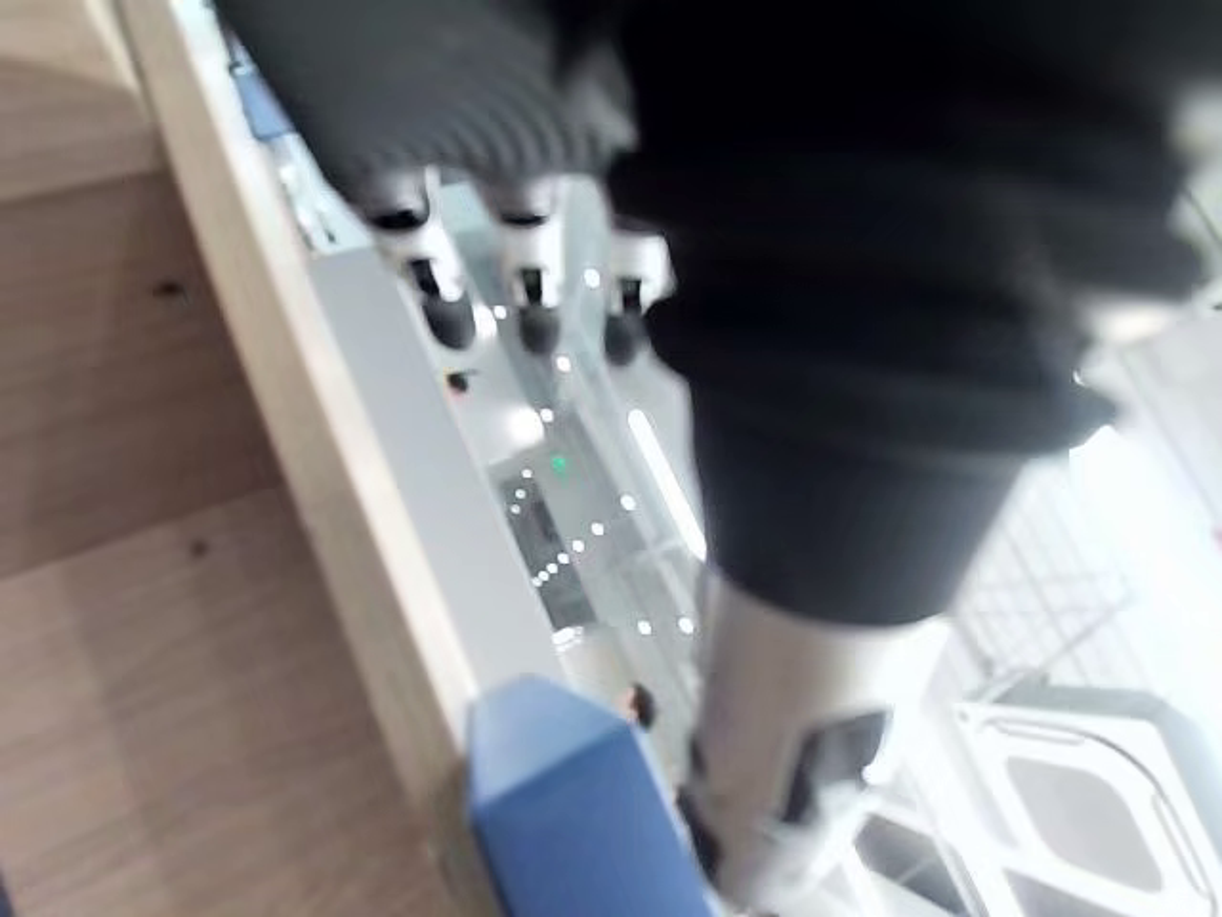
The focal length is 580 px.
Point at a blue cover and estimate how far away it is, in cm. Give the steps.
Location: (575, 822)
Edges: (484, 848), (660, 780)
Apparent size = sqrt((660 - 484)**2 + (848 - 780)**2) = 189 px
Actual size ~ 3.3 cm
Distance from the camera = focal length * actual size / apparent size = 580 * 3.3 / 189 = 10.1 cm
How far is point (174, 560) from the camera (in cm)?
29.2
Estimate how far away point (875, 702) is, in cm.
10.5
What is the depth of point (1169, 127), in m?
0.08
